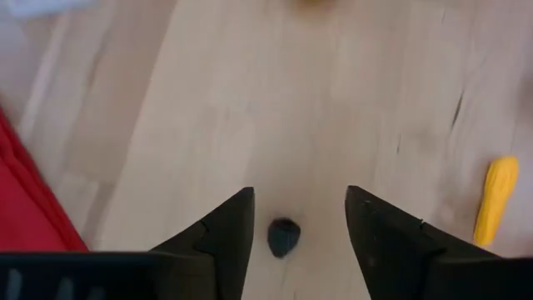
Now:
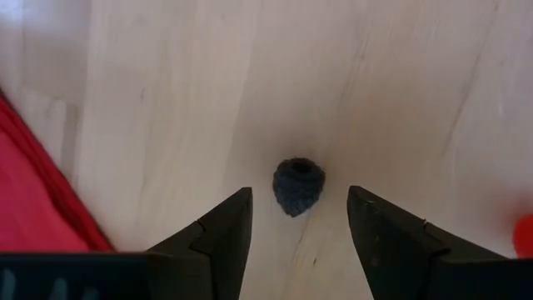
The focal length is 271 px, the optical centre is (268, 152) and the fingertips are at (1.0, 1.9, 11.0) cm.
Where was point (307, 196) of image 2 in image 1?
[291, 242]
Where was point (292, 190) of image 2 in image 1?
[279, 236]
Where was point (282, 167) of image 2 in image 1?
[274, 224]
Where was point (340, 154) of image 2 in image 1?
[309, 216]
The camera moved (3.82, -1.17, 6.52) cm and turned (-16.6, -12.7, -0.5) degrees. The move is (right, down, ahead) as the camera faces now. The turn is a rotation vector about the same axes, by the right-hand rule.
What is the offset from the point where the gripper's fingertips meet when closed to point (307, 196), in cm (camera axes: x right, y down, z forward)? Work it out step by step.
Match in image 1: (291, 242)
Lens distortion: small
Corrected for the turn = (291, 242) rotated by (16.6, 12.7, 0.5) degrees = (351, 163)
Parallax in x = 351 - 307 = 44 px
Pixels from centre = 351 - 268 = 83 px
Depth = (focal length · move right - pixels from centre · move ahead) / parallax = (271 · 3.82 - 83 · 6.52) / 44 = (1035.22 - 541.16) / 44 = 494.06 / 44 = 11.2 cm
Right of the camera = (x - centre x) · depth / focal length = (307 - 268) · 11.2 / 271 = 1.6 cm
Down from the camera = (y - centre y) · depth / focal length = (196 - 152) · 11.2 / 271 = 1.8 cm
Offset = (right, down, depth) - fingertips = (1.6, 1.8, 11.2) - (1.0, 1.9, 11.0) = (0.6, -0.1, 0.2) cm
Between the fingers? yes
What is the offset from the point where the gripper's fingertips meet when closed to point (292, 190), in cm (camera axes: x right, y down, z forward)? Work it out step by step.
Match in image 1: (279, 236)
Lens distortion: small
Corrected for the turn = (279, 236) rotated by (16.6, 12.7, 0.5) degrees = (339, 156)
Parallax in x = 339 - 292 = 47 px
Pixels from centre = 339 - 268 = 71 px
Depth = (focal length · move right - pixels from centre · move ahead) / parallax = (271 · 3.82 - 71 · 6.52) / 47 = (1035.22 - 462.92) / 47 = 572.3 / 47 = 12.2 cm
Right of the camera = (x - centre x) · depth / focal length = (292 - 268) · 12.2 / 271 = 1.1 cm
Down from the camera = (y - centre y) · depth / focal length = (190 - 152) · 12.2 / 271 = 1.7 cm
Offset = (right, down, depth) - fingertips = (1.1, 1.7, 12.2) - (1.0, 1.9, 11.0) = (0.1, -0.2, 1.2) cm
Between the fingers? maybe
